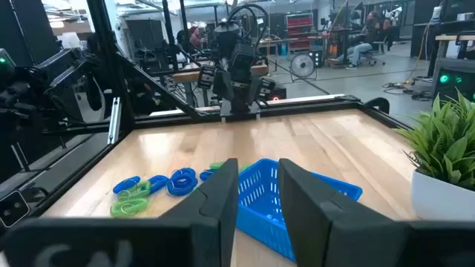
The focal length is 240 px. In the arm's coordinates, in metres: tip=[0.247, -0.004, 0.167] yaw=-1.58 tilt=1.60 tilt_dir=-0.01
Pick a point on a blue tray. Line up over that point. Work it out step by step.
Blue tray: pixel (260, 222)
Going straight down, the gripper lands: below the image
Offset right in the image ≈ 0.004 m
Offset up in the image ≈ 0.122 m
Image right, in the arm's axes = (cos(yaw), sin(yaw)) = (cos(-1.58), sin(-1.58)) = (-0.009, -1.000)
Image up, in the arm's axes = (-sin(yaw), cos(yaw)) = (1.000, -0.009)
Move = offset right · image right + offset up · image up = 0.004 · (-0.009, -1.000) + 0.122 · (1.000, -0.009) = (0.122, -0.005) m
New position = tip + move = (0.247, -0.004) + (0.122, -0.005) = (0.369, -0.009) m
Length of the move = √(0.122² + (-0.005)²) = 0.122 m
Lined up to begin with (within 0.02 m)? 0.122 ≥ 0.02, so no
